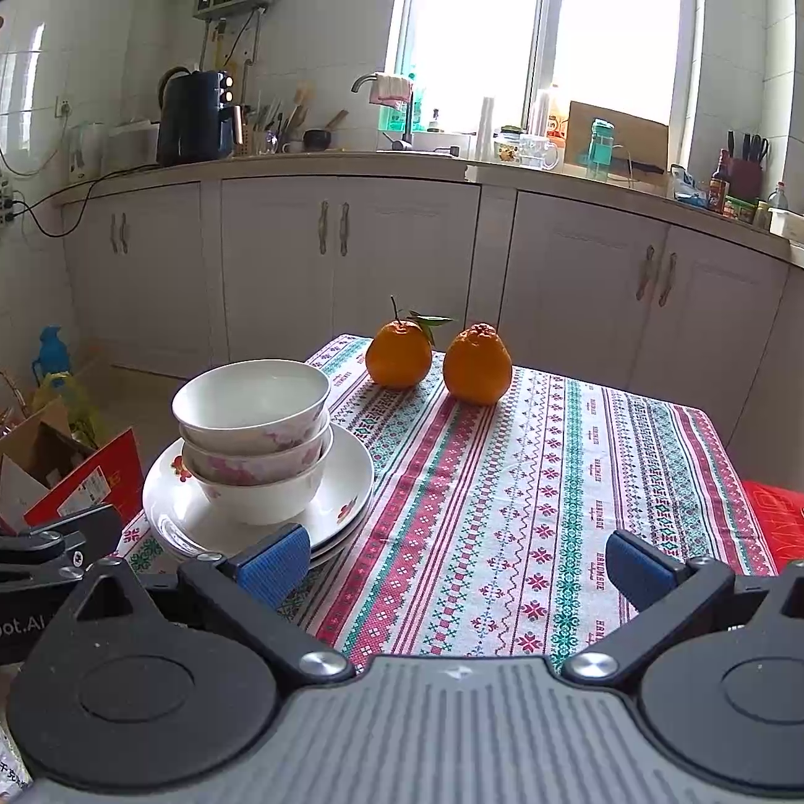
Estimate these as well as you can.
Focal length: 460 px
Q: Can you estimate how wide the orange @ column 476, row 361 actually is (cm)?
A: 8
Q: Checking: how far is the white bowl @ column 256, row 406 from my camera right now (cm)?
A: 32
Q: What's the camera depth reading for the orange @ column 476, row 361 (cm)?
A: 51
Q: The orange @ column 476, row 361 to the white bowl @ column 256, row 406, how far (cm)?
A: 26
